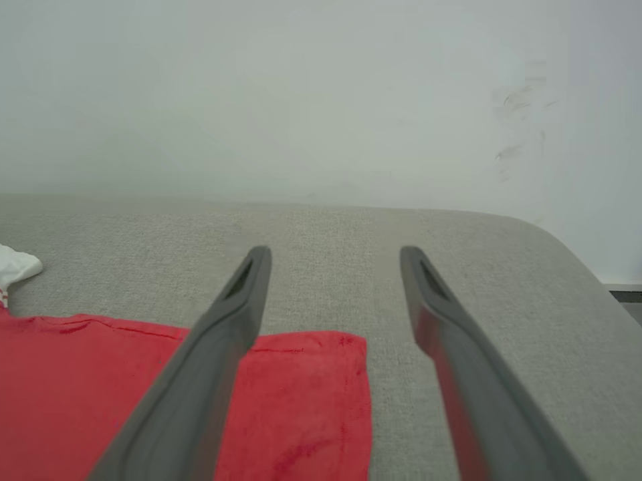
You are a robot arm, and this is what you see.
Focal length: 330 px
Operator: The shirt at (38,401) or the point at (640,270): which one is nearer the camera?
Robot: the shirt at (38,401)
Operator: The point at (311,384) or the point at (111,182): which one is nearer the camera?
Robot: the point at (311,384)
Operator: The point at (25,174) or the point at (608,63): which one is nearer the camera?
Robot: the point at (608,63)
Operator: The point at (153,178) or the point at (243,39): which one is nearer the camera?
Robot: the point at (243,39)
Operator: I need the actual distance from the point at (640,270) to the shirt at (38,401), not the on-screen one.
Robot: 107.7 centimetres
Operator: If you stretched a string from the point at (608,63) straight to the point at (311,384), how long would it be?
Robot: 64.2 centimetres
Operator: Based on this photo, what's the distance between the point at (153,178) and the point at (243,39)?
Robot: 30.0 centimetres
